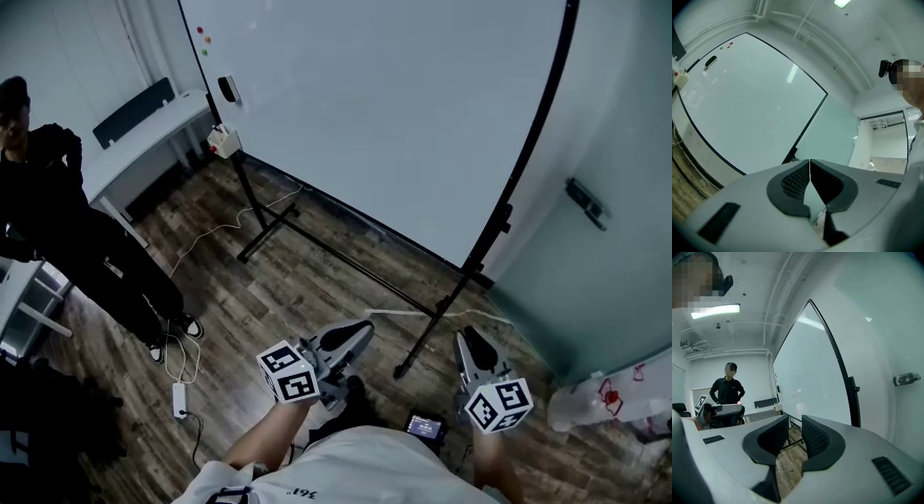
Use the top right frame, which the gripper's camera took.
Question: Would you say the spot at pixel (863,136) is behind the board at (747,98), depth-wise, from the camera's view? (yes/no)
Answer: Yes

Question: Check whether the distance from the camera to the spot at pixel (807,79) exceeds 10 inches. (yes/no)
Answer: Yes

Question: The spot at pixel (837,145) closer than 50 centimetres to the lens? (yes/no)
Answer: No

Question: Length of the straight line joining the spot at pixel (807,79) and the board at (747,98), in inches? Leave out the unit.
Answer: 18.9

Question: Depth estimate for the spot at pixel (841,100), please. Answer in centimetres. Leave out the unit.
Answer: 147.1

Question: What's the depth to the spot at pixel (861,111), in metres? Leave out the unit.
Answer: 1.255

